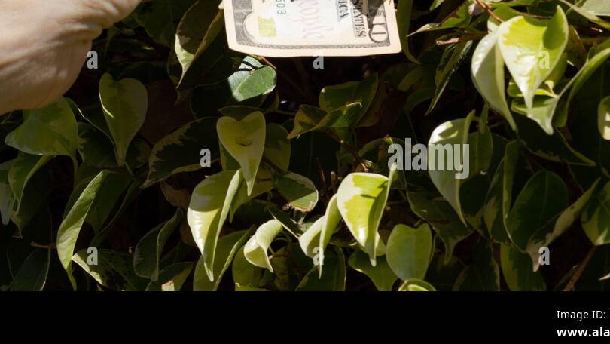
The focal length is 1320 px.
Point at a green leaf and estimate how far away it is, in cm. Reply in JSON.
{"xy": [76, 222], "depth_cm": 65.0}
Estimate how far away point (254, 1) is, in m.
0.642
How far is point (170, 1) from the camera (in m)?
0.693
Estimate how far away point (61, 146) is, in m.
0.656
